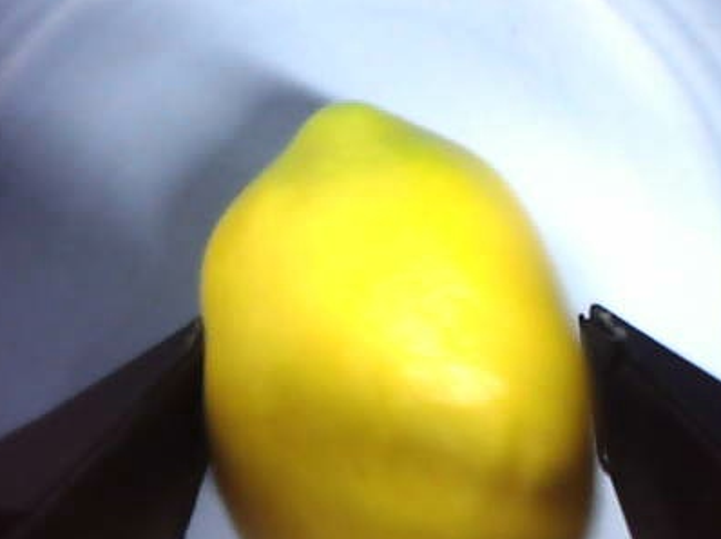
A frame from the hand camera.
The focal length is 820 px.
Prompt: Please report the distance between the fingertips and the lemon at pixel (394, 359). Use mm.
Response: approx 35 mm

